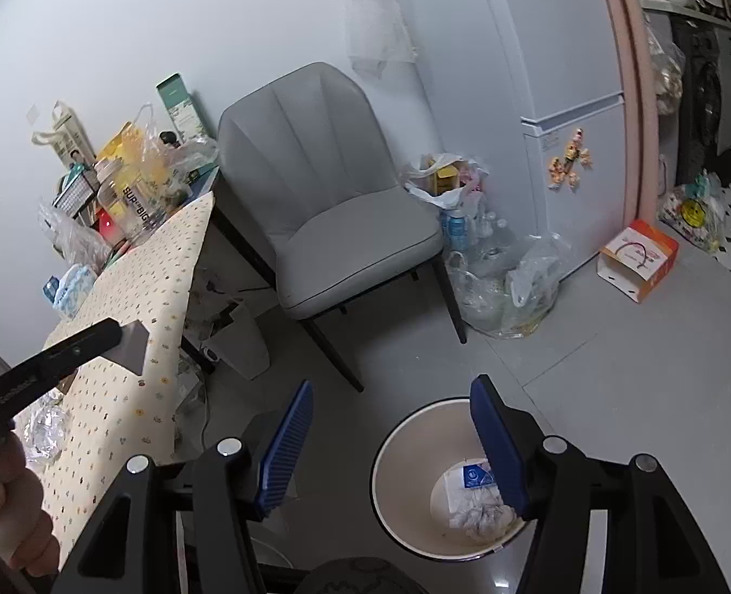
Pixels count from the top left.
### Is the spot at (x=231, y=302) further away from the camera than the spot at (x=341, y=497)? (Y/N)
Y

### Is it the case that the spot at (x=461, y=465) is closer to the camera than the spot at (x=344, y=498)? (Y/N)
Y

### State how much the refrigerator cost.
Can't tell from the photo

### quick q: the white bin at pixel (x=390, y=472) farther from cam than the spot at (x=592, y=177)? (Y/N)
N

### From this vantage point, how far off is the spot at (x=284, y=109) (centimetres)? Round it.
90

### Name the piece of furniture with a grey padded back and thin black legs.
A chair

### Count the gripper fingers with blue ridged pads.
Two

